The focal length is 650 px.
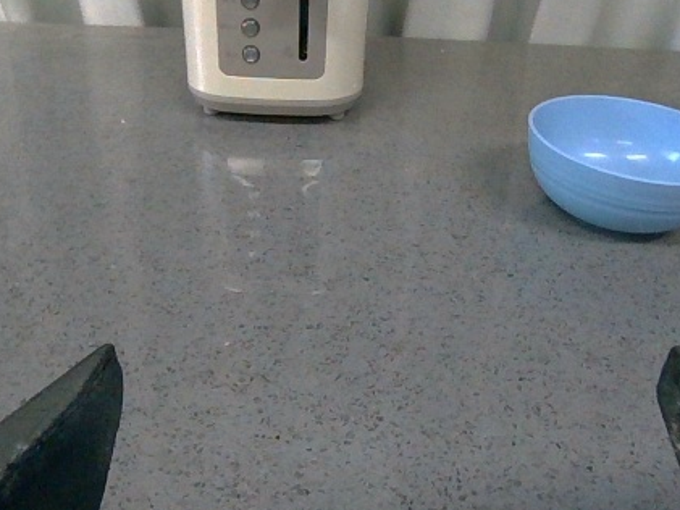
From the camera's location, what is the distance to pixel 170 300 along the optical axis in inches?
13.52

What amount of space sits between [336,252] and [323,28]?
0.197m

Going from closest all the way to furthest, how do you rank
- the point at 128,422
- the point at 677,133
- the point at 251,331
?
the point at 128,422, the point at 251,331, the point at 677,133

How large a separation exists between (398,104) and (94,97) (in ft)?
0.928

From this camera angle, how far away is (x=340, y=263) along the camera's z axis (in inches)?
14.97

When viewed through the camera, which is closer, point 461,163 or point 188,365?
point 188,365

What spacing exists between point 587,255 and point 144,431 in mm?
278

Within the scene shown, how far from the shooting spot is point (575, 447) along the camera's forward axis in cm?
27.6

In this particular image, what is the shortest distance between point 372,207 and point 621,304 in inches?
6.54

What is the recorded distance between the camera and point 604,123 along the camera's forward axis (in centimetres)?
47.6

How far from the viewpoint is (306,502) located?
0.247 meters

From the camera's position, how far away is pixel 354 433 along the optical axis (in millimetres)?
276

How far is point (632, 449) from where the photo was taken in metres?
0.277

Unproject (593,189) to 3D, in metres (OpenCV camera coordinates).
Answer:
(0.151, -0.039, 0.385)

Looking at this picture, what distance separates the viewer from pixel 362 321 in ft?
1.107

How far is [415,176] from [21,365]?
29.5 cm

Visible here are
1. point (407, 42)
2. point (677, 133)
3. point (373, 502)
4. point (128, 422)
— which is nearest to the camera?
point (373, 502)

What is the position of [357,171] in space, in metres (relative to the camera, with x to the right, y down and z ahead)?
(0.013, -0.062, 0.482)

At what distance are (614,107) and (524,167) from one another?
7.6cm

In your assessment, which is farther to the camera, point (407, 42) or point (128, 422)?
point (407, 42)

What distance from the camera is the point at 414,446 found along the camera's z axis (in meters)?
0.272

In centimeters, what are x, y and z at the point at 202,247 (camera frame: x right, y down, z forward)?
(-8.3, -0.4, 38.8)
